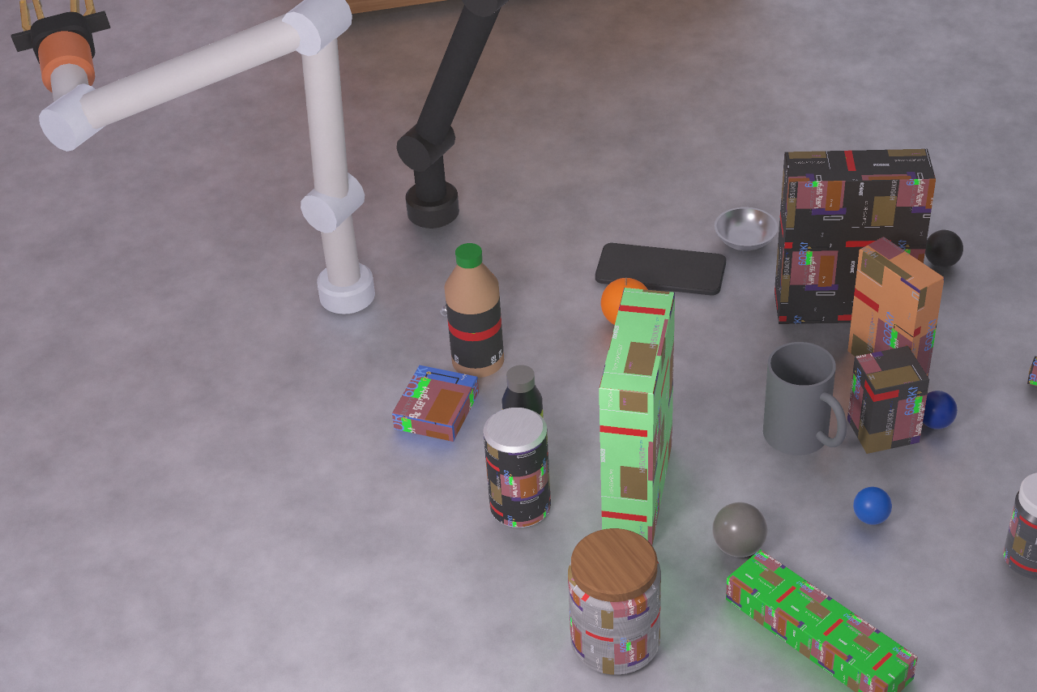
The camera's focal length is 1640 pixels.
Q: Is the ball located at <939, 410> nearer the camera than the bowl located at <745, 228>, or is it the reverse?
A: ball
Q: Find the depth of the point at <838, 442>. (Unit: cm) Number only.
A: 176
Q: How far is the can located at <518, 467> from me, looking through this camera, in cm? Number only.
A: 168
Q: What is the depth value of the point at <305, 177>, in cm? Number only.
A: 225
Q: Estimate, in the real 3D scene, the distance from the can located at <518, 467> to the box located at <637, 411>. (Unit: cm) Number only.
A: 16
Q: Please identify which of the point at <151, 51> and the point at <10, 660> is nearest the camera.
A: point at <10, 660>
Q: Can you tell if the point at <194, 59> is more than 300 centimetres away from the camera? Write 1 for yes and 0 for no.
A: 0
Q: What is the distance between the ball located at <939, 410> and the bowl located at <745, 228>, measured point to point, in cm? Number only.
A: 42
